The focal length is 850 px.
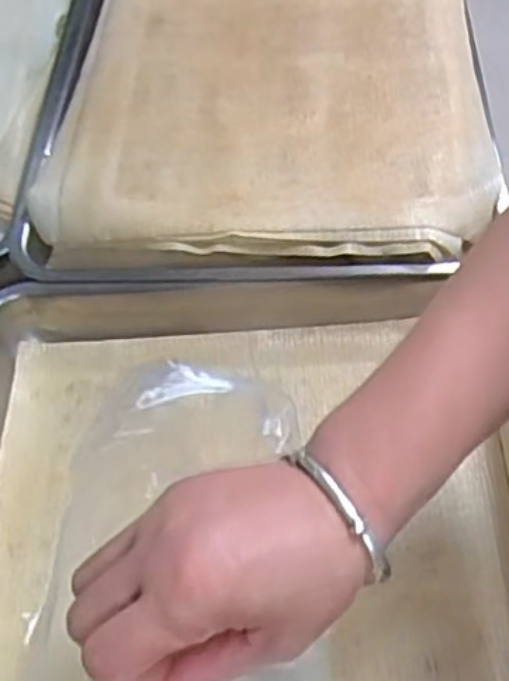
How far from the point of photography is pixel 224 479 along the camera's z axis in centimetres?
35.2

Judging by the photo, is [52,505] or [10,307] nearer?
[52,505]

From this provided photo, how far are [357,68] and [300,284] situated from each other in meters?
0.25

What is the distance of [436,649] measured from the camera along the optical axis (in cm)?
51.3

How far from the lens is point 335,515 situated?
12.87 inches

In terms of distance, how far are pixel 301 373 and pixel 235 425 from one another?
0.23 meters

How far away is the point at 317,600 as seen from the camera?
0.32m

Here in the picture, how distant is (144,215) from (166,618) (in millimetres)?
421

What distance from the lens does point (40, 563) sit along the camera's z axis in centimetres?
57.9

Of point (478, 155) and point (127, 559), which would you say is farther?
point (478, 155)

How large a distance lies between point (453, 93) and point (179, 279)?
0.977ft

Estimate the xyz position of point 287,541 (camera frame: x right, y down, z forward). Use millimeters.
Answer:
(13, 74, 319)

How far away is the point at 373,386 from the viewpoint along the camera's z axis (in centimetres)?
36.3

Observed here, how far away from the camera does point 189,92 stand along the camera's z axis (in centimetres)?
75.2

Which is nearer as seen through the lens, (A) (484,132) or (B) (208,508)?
(B) (208,508)

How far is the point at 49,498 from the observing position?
60.6cm

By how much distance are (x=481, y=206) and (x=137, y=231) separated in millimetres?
273

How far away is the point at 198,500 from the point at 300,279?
0.34 metres

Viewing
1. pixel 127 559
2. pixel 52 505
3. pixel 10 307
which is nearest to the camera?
pixel 127 559

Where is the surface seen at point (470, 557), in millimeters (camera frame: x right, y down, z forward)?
(142, 143, 550)

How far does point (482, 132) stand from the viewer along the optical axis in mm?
694

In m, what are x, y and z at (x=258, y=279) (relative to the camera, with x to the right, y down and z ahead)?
(0.003, -0.047, 0.651)

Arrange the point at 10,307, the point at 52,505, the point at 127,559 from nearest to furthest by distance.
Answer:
the point at 127,559 → the point at 52,505 → the point at 10,307
